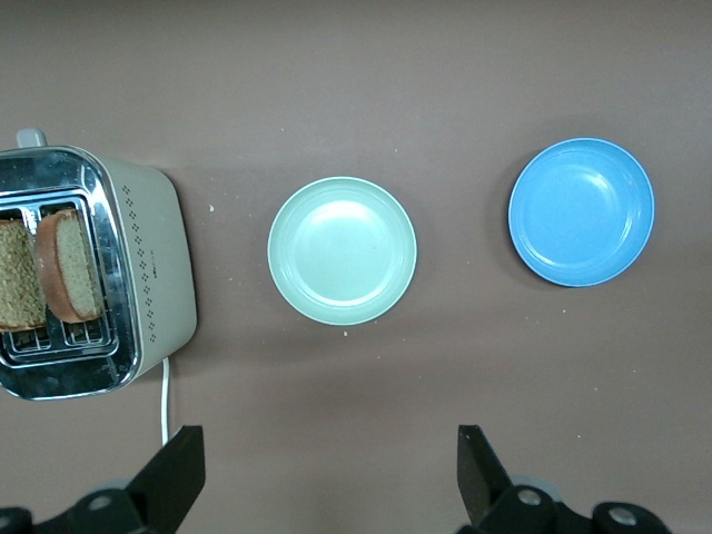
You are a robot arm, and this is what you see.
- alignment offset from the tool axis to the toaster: left 22 cm, up 4 cm
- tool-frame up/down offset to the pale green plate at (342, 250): up 5 cm
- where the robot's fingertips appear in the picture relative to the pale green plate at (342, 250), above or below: below
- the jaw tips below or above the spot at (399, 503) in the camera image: above
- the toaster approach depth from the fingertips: 31 cm
